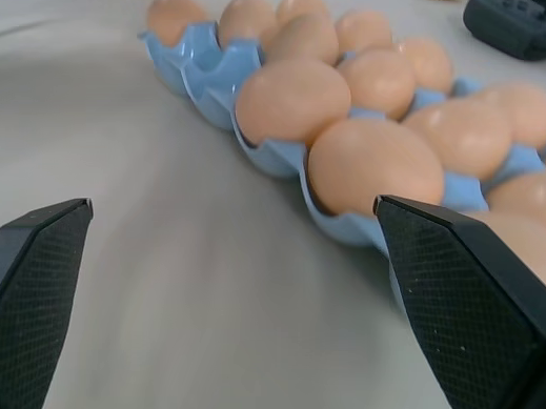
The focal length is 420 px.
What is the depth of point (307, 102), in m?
0.169
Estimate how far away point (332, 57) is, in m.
0.227
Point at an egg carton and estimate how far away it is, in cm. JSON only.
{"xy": [207, 75], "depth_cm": 23.0}
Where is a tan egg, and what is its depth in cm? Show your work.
Pixel: (362, 159)
Edge pixels: (308, 167), (441, 167)
Size in pixels = 441 - 308 = 133 px
True size: about 4.7 cm
Depth = focal length * true size / size in pixels = 420 * 4.7 / 133 = 14.8 cm
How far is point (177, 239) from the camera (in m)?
0.168
